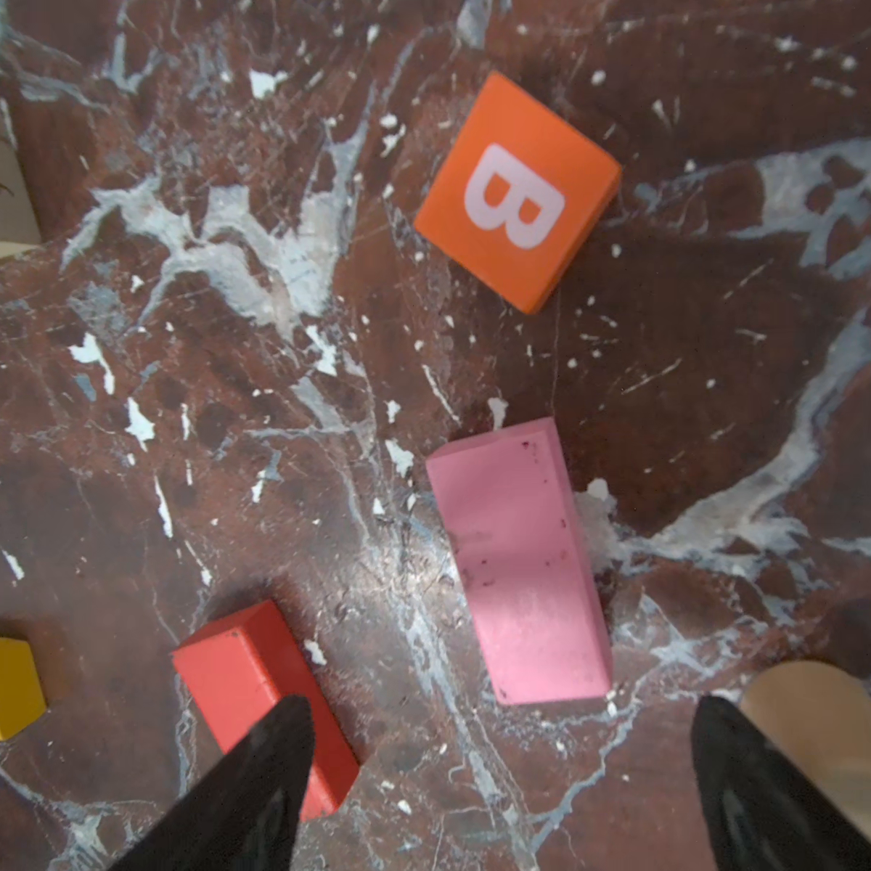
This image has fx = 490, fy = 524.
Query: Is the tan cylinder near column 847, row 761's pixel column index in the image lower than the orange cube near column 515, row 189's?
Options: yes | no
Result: no
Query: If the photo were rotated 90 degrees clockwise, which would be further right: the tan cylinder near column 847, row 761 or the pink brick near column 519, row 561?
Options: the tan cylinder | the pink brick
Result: the pink brick
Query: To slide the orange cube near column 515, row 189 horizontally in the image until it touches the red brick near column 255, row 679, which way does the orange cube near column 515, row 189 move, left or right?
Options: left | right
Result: left
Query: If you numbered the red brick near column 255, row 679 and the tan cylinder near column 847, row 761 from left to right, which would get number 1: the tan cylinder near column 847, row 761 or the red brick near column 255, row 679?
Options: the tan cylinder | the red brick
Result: the red brick
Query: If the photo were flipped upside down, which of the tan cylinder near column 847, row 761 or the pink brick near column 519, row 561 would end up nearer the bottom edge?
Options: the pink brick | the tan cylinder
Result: the pink brick
